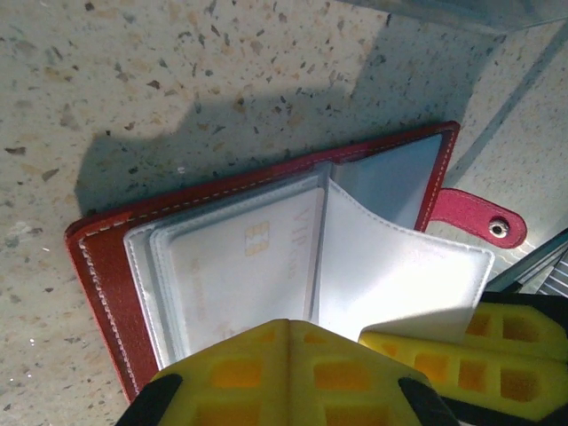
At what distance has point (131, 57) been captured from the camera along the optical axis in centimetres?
7.3

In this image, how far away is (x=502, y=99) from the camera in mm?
181

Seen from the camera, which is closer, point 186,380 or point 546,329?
point 186,380

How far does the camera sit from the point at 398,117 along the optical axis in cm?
13.7

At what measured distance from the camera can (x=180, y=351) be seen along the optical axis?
0.380 feet

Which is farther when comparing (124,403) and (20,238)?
(124,403)

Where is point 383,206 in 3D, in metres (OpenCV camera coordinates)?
(0.043, -0.003, 0.148)

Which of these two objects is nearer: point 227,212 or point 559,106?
point 227,212

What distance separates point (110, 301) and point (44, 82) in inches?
2.23

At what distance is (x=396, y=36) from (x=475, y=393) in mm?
114

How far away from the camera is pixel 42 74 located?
0.07 metres

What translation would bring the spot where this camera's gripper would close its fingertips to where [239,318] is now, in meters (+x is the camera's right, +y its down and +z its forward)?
(-0.017, 0.004, 0.032)

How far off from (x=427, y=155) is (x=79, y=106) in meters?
0.13

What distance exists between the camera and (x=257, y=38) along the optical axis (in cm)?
8.7

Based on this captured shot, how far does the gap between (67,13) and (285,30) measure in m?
0.05

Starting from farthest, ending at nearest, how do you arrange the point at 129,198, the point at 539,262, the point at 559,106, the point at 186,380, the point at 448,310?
the point at 539,262, the point at 559,106, the point at 448,310, the point at 129,198, the point at 186,380

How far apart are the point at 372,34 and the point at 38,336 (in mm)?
131

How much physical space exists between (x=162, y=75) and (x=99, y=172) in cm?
2.7

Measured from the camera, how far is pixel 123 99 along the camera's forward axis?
0.08m

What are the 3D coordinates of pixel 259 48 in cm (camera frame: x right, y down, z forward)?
(-0.6, -4.2, 8.9)

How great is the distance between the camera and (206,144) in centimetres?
9.4

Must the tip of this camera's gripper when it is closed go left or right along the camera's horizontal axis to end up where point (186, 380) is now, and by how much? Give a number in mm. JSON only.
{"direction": "left", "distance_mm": 19}

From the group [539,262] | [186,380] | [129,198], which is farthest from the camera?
[539,262]

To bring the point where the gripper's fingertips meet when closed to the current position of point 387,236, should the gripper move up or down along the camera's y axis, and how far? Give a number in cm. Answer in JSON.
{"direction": "up", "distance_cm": 2.7}

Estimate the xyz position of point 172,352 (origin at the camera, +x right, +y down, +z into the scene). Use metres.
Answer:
(-0.037, 0.047, 0.115)

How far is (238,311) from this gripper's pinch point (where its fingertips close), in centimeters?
3.4

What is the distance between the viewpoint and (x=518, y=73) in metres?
0.18
